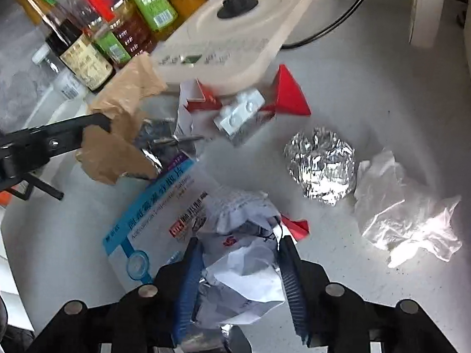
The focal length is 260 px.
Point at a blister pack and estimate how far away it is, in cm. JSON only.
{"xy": [241, 114], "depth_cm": 19.6}
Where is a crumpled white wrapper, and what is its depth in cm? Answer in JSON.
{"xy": [244, 258], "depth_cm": 10.8}
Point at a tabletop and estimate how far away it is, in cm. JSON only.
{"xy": [386, 91], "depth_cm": 17.9}
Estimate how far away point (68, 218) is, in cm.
25.4
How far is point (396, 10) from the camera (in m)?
0.221
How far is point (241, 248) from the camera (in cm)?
10.7
